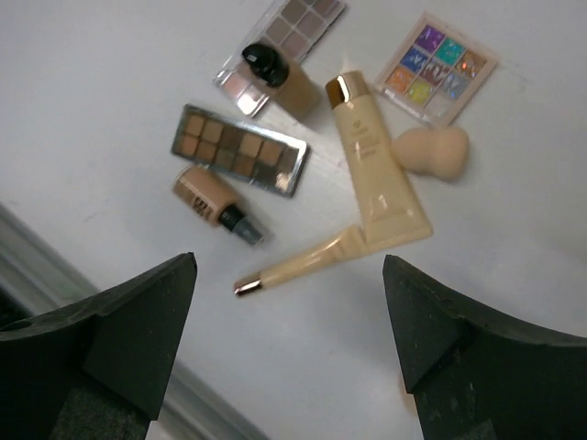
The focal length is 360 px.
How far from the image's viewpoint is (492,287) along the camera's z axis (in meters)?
0.284

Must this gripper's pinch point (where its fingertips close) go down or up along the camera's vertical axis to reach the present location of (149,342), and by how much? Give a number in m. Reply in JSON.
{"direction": "down", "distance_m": 0.018}

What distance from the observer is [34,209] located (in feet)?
1.351

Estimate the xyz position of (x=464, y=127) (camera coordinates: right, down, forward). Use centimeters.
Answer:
(13.1, -7.2, 28.7)

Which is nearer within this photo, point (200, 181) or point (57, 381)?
point (57, 381)

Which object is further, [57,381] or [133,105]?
[133,105]

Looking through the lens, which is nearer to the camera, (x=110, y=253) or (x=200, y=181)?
(x=200, y=181)

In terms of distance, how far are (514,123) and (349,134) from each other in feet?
0.418

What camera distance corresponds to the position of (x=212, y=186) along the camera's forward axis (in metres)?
0.314

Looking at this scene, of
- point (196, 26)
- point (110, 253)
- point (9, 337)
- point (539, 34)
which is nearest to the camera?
point (9, 337)

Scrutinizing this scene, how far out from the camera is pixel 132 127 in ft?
1.216

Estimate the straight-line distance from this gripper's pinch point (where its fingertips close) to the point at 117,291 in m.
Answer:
0.067

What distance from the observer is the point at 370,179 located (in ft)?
0.950

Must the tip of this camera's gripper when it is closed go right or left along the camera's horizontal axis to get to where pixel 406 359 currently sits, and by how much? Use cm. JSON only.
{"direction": "right", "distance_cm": 4.0}

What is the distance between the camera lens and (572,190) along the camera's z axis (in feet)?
0.879

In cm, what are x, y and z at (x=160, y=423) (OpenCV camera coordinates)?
(-14.6, 21.5, 37.0)

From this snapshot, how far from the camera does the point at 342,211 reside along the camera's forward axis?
0.315 metres

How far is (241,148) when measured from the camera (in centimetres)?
33.3

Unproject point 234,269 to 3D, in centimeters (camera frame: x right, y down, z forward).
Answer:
(-6.4, 5.0, 34.4)

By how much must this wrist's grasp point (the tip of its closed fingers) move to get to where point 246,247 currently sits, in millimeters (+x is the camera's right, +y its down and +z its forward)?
(-46, 9, 191)

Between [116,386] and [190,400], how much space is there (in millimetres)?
320

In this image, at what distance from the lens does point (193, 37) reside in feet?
1.144

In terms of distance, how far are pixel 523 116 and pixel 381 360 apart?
9.01 inches

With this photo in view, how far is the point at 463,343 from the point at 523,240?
24.4cm

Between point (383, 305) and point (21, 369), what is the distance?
280 mm

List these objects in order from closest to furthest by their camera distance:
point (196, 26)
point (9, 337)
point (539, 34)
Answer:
point (9, 337)
point (539, 34)
point (196, 26)

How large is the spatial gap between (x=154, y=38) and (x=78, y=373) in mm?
372
